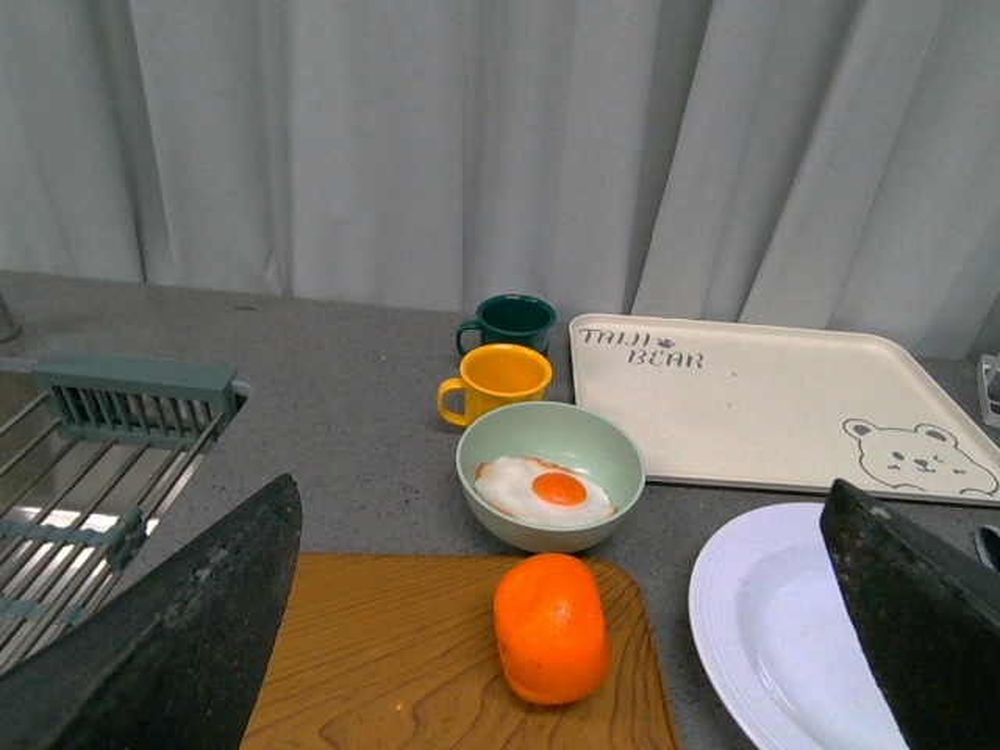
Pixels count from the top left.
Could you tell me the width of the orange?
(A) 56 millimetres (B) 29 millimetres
A
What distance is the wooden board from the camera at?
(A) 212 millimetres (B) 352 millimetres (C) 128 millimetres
B
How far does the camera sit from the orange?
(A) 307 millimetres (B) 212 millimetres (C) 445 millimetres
A
